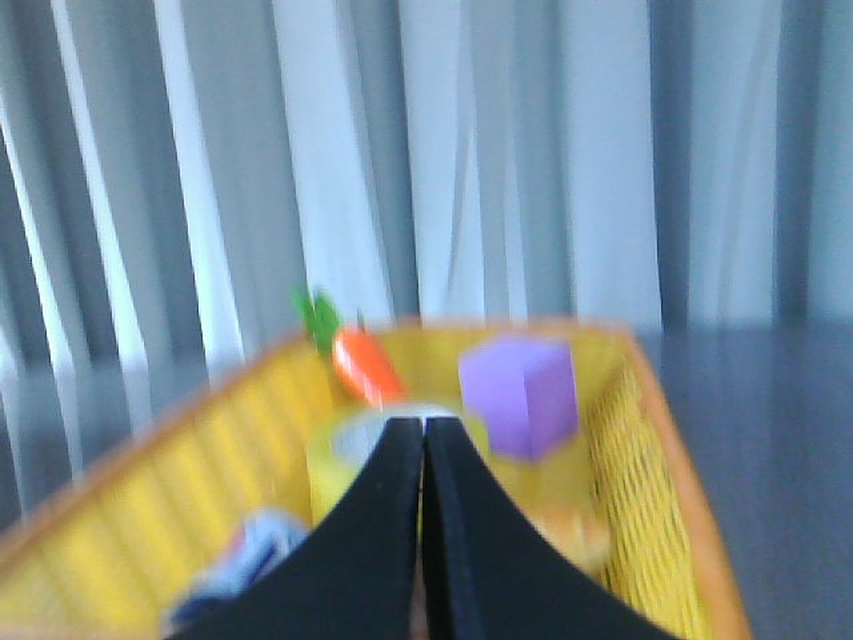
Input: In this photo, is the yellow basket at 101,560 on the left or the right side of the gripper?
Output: left
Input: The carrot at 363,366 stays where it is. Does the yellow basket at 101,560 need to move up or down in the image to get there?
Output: up
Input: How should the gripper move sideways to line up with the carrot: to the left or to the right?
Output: left
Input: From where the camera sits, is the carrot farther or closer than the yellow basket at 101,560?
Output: farther
